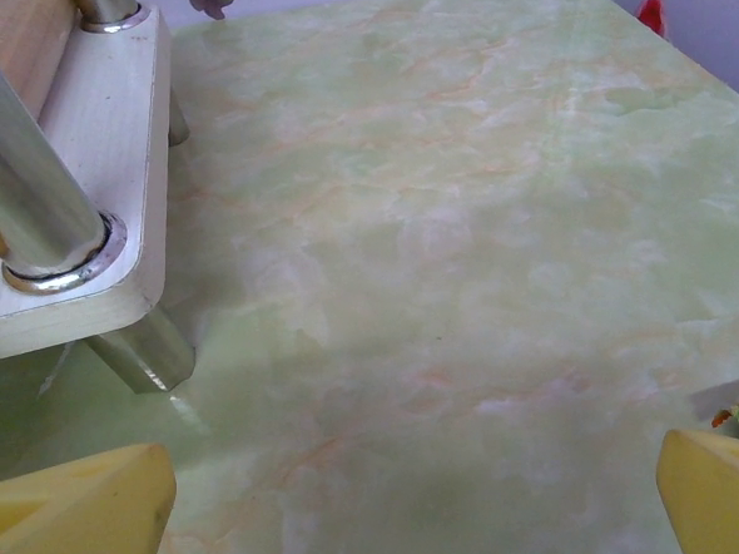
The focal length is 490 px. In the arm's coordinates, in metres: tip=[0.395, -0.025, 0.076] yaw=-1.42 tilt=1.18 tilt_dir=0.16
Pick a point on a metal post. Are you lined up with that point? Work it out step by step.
Metal post: pixel (44, 219)
Going straight down, the gripper lands at: (422, 547)
Error right in the picture ≈ -0.086 m
Error up in the picture ≈ 0.053 m
Picture right, in the arm's axes = (cos(yaw), sin(yaw)) = (cos(-1.42), sin(-1.42)) = (0.150, -0.989)
Picture up, in the arm's axes = (-sin(yaw), cos(yaw)) = (0.989, 0.150)
Move = error right × picture right + error up × picture up = -0.086 × (0.150, -0.989) + 0.053 × (0.989, 0.150) = (0.040, 0.093) m
New position = tip + move = (0.395, -0.025) + (0.040, 0.093) = (0.435, 0.068) m
Distance to move = √(0.040² + 0.093²) = 0.101 m
Lined up (within 0.02 m)? 0.101 ≥ 0.02, so no
